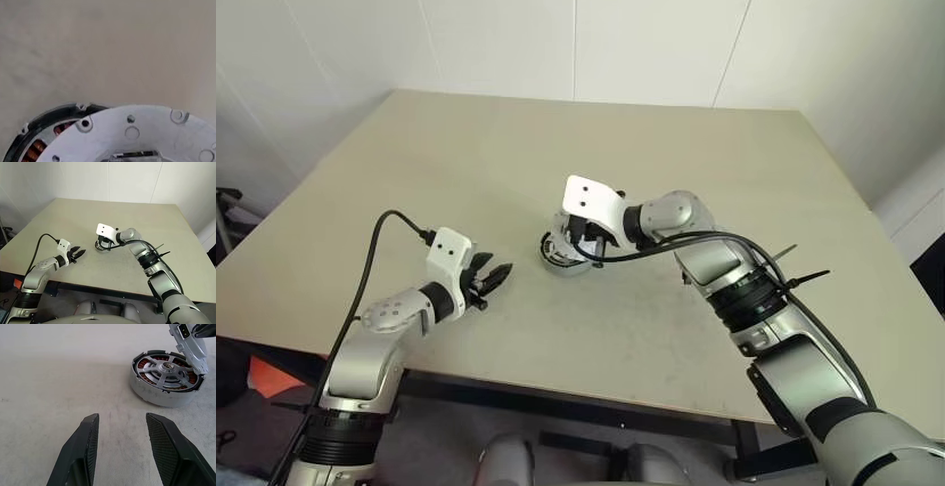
- The surface at 192,160 and the surface at 14,118: which is further from the camera?
- The surface at 14,118.
- how far is it the surface at 2,105 to the surface at 192,160
Use centimetres.
- Around 11.3 centimetres.
- Distance of the surface at 48,75 from the lens, in centimetres?
- Around 20.0 centimetres.
- Quick one: depth of the surface at 75,63, in centimetres?
- Around 21.2 centimetres.
- Compare the surface at 119,111 with the surface at 23,57: which one is closer to the camera?
- The surface at 119,111.
